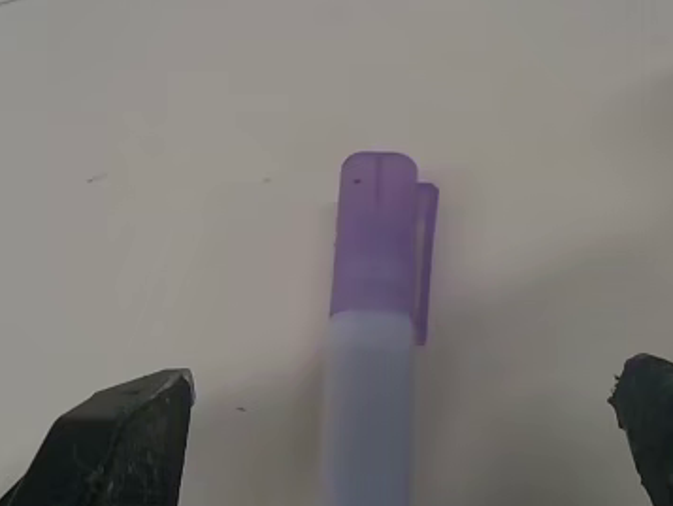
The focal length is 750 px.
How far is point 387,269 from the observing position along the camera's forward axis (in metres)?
0.142

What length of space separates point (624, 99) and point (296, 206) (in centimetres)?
8.4

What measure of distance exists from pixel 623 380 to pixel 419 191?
0.061 meters

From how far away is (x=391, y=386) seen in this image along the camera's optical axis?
0.430 feet

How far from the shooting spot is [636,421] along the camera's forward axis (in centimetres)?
9.8

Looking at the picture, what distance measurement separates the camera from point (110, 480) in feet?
0.228

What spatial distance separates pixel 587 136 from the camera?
0.180 metres

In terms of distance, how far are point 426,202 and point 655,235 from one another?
5.2 centimetres

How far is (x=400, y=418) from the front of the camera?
5.08 inches

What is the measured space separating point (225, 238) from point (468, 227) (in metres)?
0.056

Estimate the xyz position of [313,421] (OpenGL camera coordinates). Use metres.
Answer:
(-0.005, -0.034, -0.149)

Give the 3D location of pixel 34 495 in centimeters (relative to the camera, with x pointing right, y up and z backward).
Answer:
(-2.7, -2.2, -6.6)

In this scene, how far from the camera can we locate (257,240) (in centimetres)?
17.4

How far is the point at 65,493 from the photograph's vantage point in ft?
0.216

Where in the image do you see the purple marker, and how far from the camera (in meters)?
(376, 418), 0.128 meters
